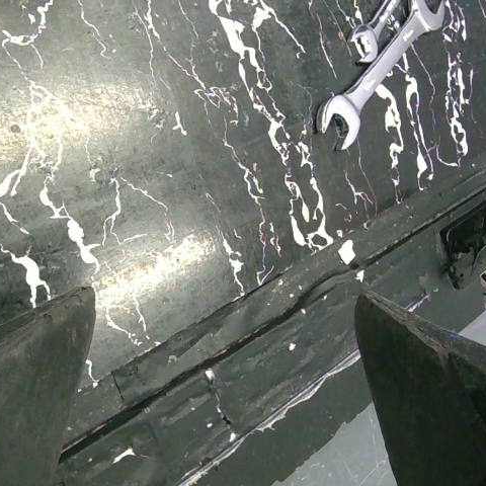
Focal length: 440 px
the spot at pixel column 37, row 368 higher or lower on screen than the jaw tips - lower
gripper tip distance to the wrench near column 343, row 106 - 0.278 m
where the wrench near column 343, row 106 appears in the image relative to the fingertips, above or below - above
